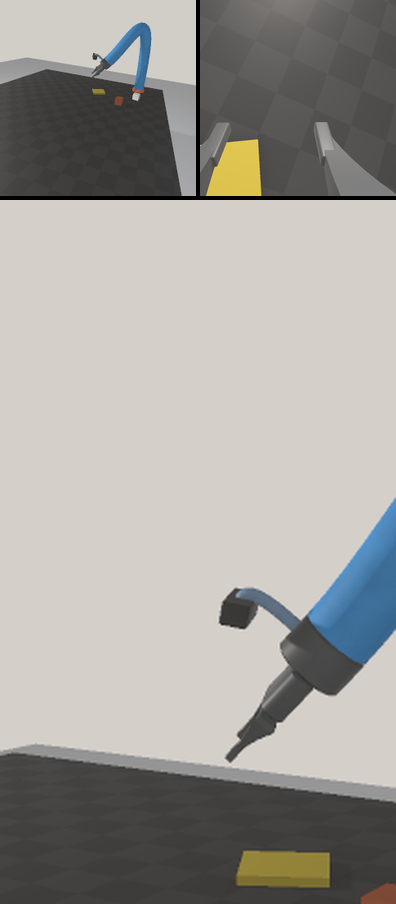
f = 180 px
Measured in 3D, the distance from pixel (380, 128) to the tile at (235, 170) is 202 millimeters.
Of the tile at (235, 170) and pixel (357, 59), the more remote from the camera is pixel (357, 59).
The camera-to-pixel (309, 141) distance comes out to 234 millimeters.
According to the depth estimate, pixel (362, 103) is 263 millimeters from the camera.
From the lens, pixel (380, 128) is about 261 millimeters away.
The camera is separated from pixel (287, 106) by 237 millimeters.
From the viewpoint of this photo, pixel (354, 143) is 248 millimeters away.
